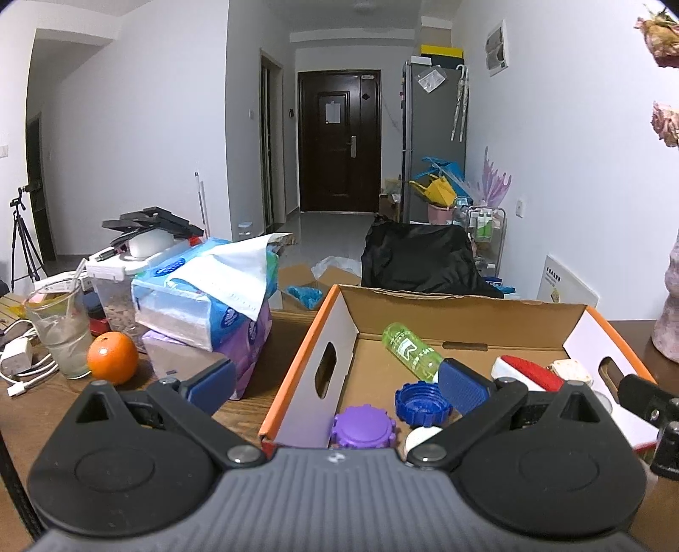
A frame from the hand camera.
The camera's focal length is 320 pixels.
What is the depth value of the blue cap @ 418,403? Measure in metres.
About 0.26 m from the camera.
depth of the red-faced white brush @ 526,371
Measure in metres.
Close to 0.24 m.
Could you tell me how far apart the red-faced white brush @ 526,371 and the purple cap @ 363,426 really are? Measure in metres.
Just about 0.15 m.
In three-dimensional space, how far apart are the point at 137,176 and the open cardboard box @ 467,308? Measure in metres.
Close to 2.95 m.
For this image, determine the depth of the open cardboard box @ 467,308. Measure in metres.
Around 0.34 m.
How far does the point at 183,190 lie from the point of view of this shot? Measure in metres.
2.36 m or so.
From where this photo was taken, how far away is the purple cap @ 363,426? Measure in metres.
The camera is 0.23 m from the purple cap @ 363,426.
